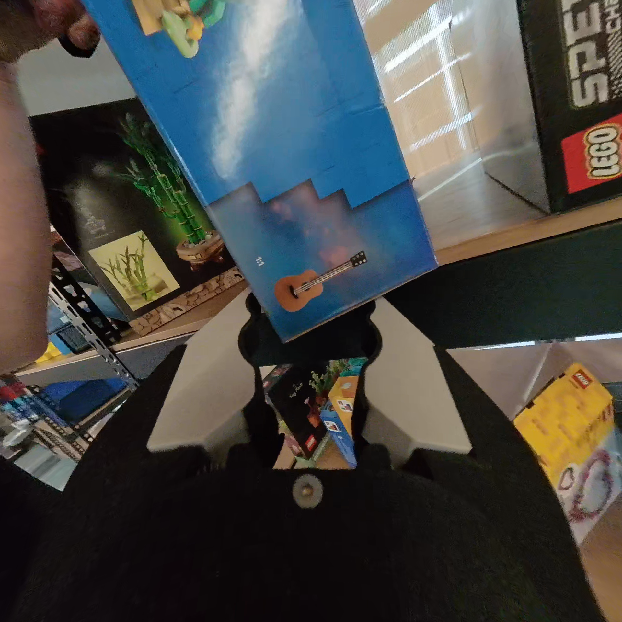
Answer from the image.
In this picture, how far from the camera is point 254,37? In cm, please. A rough figure will do. Number only.
9
In this picture, how far from the camera is point 447,420? In cm, please. A rough figure will do. Number only.
7
In this picture, how far from the camera is the board at 504,239? In cm, please. A rough figure will do. Number only.
12
In this picture, how far from the camera is point 218,279? In cm, please. A rough figure will do. Number only.
39
